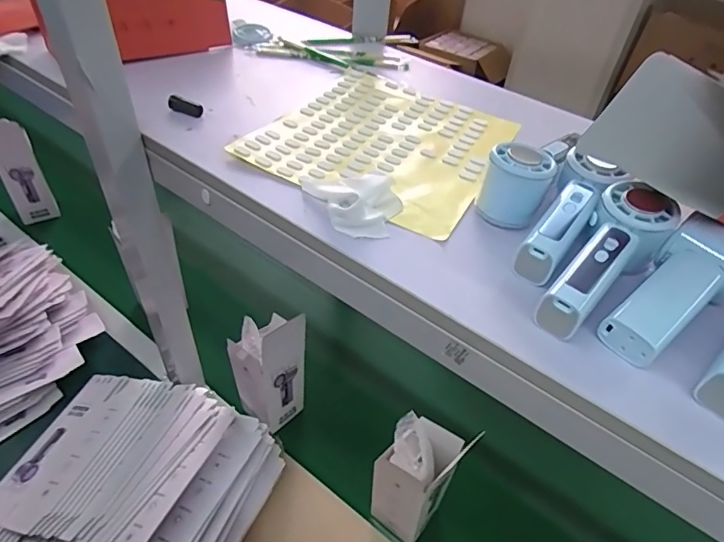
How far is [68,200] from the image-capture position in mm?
1127

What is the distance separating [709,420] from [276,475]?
54.4 centimetres

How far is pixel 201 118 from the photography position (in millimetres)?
548

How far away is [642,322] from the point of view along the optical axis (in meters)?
0.348

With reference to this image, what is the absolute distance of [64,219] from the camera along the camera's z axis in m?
1.116

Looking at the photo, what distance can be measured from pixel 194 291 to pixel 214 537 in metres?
0.654

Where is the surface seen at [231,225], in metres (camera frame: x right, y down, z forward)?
(-0.264, -0.092, 1.017)

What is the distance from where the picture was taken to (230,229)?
3.356 feet

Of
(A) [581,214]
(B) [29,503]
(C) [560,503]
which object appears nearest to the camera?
(A) [581,214]

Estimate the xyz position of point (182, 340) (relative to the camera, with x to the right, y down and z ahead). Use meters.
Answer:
(-0.357, 0.137, 0.994)

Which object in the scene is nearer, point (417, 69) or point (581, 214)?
point (581, 214)

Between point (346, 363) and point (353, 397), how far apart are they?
0.232ft

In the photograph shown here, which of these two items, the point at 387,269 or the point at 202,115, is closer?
the point at 387,269

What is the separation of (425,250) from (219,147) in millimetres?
241

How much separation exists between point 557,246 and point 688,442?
0.158 m

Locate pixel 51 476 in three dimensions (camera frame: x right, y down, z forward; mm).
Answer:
(-419, 277, 676)

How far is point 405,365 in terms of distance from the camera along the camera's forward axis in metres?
1.080

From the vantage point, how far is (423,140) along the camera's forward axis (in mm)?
558

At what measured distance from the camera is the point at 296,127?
0.555 metres

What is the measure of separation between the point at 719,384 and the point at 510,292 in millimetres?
149

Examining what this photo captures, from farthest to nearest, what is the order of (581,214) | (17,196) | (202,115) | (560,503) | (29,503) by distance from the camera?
1. (17,196)
2. (560,503)
3. (29,503)
4. (202,115)
5. (581,214)

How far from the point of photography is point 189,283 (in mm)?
1158

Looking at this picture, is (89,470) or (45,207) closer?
(89,470)
